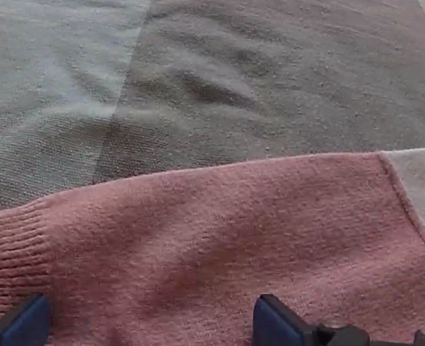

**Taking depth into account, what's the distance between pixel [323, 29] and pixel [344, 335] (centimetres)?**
26.1 cm

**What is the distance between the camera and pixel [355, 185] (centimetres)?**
20.8 cm

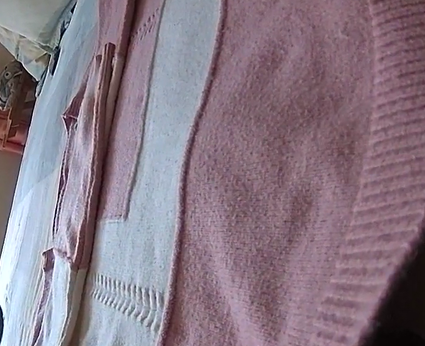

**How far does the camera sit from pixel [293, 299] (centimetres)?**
14.9 cm

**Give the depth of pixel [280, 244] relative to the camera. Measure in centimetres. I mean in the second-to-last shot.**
18.2 cm

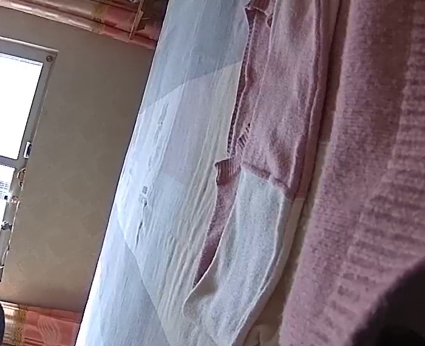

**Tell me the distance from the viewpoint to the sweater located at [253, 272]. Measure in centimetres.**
35.9 cm

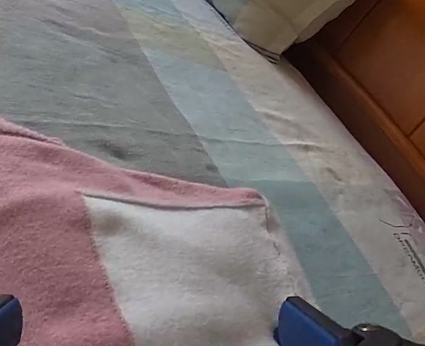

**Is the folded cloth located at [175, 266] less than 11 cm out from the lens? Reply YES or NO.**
NO

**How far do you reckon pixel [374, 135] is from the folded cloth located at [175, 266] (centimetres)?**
73.0 cm

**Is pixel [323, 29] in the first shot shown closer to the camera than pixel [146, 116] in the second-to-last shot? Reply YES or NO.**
YES

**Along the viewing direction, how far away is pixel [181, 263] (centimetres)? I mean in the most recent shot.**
28.7 cm

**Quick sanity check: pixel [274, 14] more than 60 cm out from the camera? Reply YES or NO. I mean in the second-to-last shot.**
NO

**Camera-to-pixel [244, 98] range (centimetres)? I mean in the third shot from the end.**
21.3 cm

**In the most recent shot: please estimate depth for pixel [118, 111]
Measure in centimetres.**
45.9 cm

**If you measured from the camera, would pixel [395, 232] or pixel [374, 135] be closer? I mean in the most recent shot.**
pixel [395, 232]

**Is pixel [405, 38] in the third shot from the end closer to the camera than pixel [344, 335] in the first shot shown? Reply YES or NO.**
NO

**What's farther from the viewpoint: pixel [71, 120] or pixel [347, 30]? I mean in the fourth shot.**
pixel [347, 30]

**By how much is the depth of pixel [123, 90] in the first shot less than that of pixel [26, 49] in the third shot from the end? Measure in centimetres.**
133.8 cm

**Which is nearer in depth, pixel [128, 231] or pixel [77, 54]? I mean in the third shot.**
pixel [128, 231]

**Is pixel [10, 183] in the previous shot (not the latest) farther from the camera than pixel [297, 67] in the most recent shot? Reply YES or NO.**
YES

